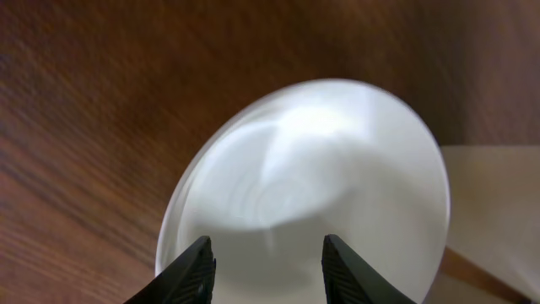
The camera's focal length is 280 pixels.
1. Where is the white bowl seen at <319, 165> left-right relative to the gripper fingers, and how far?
Right 26 mm
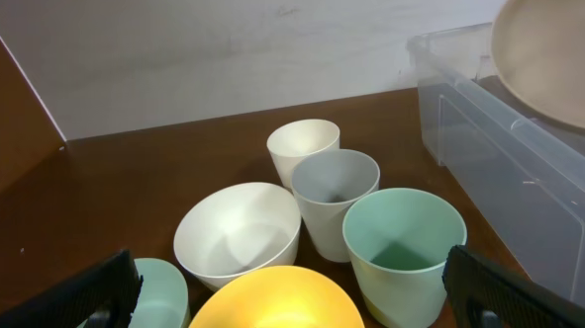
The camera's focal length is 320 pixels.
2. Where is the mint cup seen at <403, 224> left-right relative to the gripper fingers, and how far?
Right 86 mm
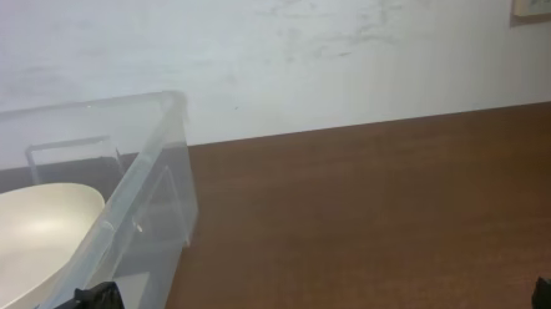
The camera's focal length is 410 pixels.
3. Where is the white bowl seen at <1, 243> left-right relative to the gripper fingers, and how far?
Left 301 mm
